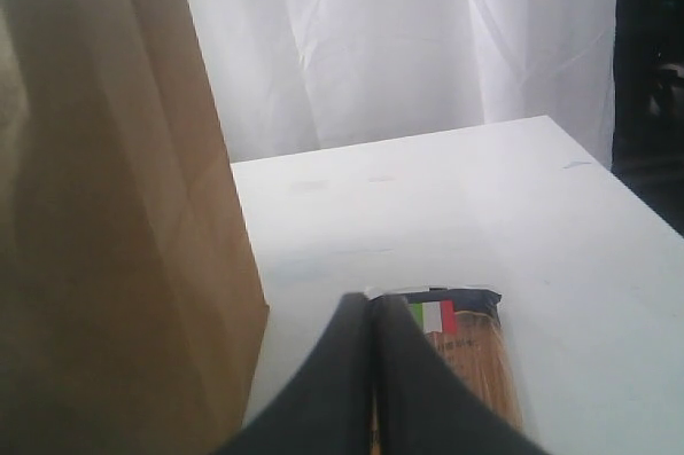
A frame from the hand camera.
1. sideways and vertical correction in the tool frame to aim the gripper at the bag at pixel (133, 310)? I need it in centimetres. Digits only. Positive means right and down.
[-10.7, 7.2]
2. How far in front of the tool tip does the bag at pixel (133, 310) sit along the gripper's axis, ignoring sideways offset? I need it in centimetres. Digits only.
12.8
